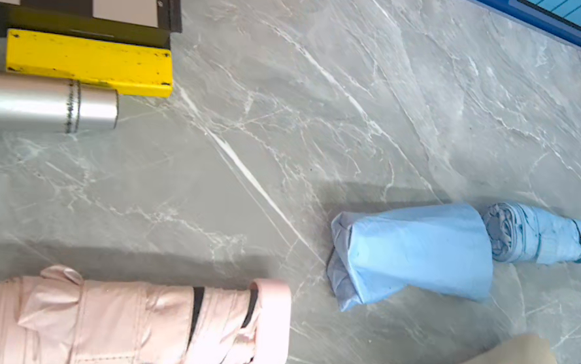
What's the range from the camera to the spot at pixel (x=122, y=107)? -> 325 mm
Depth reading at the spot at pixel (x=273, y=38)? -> 392 mm
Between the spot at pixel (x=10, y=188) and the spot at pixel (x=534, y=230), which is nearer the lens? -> the spot at pixel (x=10, y=188)
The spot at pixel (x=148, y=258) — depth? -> 309 mm
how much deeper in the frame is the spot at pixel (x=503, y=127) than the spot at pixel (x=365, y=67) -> 72 mm
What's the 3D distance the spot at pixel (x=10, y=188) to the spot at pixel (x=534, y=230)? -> 424 mm
